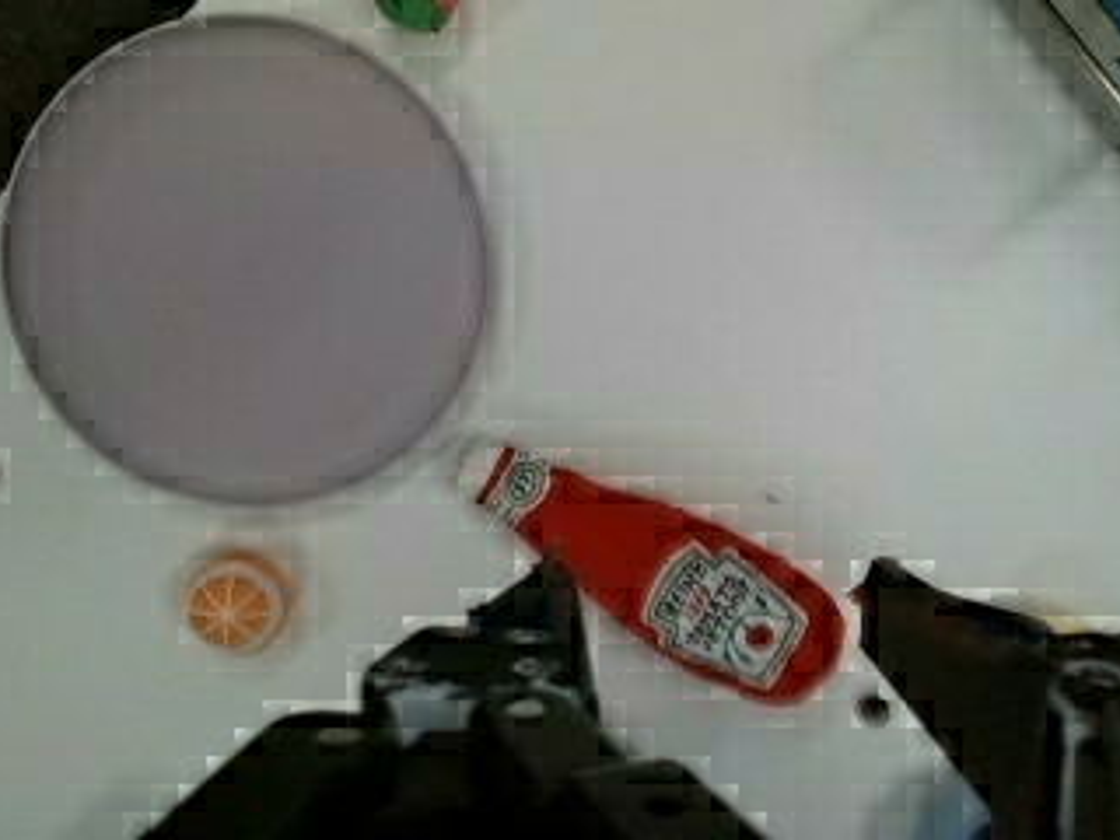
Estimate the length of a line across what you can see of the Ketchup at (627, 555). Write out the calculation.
Physical span ≈ 18.7 cm
Opposite edges: (488, 480), (833, 666)
Apparent span = √((833 - 488)² + (666 - 480)²) = 392 px
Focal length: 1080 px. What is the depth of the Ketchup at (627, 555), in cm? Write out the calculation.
Distance = focal length × physical span / apparent span = 1080 × 18.7 / 392 = 51.5 cm
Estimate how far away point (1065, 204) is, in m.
0.573
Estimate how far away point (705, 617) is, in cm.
51.2
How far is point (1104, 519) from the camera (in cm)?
57.5
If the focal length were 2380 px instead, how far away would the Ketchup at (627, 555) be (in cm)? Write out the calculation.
Distance = focal length × physical span / apparent span = 2380 × 18.7 / 392 = 113.5 cm
